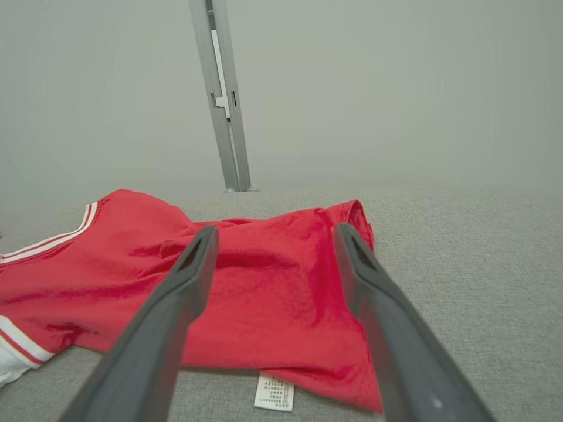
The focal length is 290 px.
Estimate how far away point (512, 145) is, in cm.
69.9
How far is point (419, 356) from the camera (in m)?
0.060
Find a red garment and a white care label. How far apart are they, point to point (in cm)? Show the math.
Red garment: pixel (56, 295), depth: about 27.7 cm
White care label: pixel (274, 393), depth: about 19.8 cm
Gap across the image: about 21.5 cm
Depth gap = 27.7 - 19.8 = 7.9 cm
Distance = sqrt(gap across the image^2 + depth gap^2) = sqrt(21.5^2 + 7.9^2) = 22.9 cm
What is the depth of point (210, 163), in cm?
82.4
